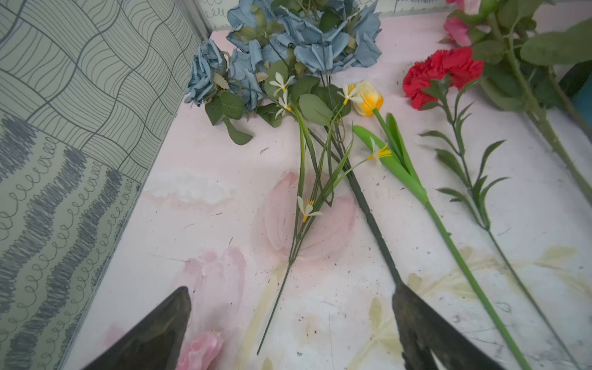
Quick one: fingertip distance to the stem at (x=449, y=242)?
a. 0.656 m b. 0.187 m c. 0.100 m d. 0.350 m
b. 0.187 m

The yellow tulip at (x=368, y=93), left of the hand or right of it?
a. left b. right
b. right

Is the red carnation at (x=455, y=62) inside 0.4 m of the manipulator's finger tips?
a. No b. Yes
b. Yes

How far past the fingertips, in the pointing direction, is the yellow tulip at (x=368, y=93)?
a. 0.338 m b. 0.209 m c. 0.129 m
b. 0.209 m

